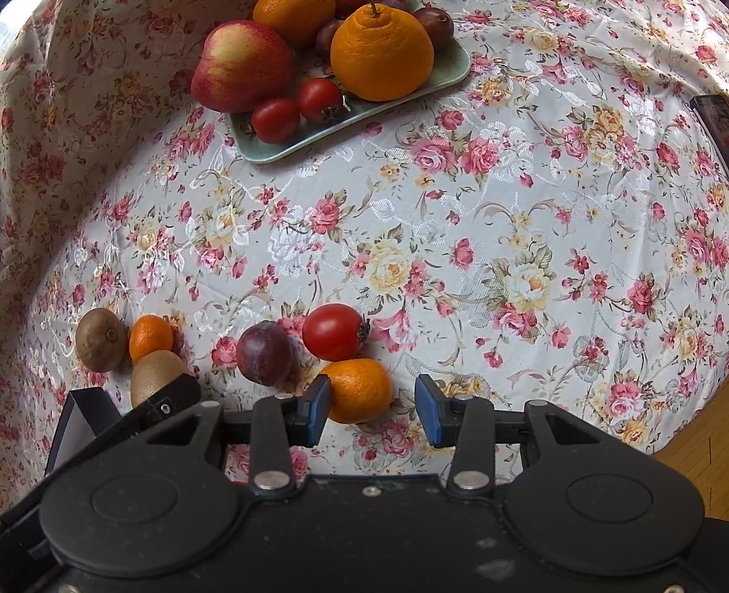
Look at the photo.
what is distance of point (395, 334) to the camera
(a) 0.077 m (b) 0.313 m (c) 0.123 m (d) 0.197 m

(d)

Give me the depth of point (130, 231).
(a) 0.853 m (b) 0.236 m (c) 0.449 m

(b)

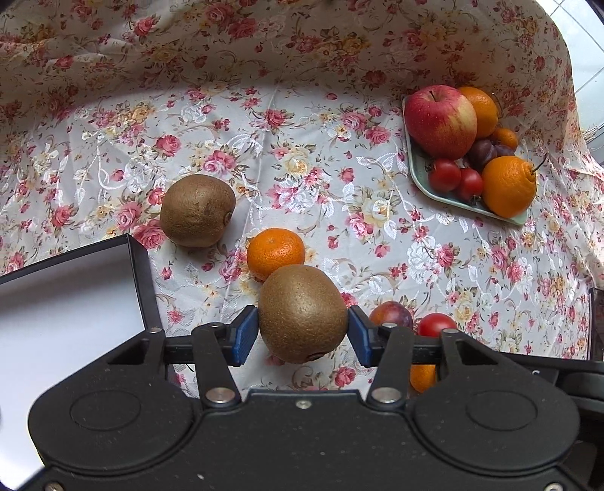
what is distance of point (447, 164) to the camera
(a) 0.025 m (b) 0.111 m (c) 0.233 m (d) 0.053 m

(c)

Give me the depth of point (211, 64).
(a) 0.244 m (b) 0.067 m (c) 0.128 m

(a)

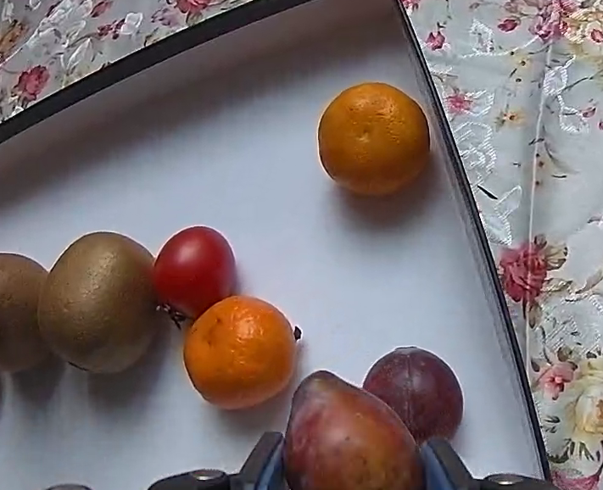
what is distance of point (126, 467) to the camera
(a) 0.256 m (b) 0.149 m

(a)

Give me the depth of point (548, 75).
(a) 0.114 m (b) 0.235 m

(b)

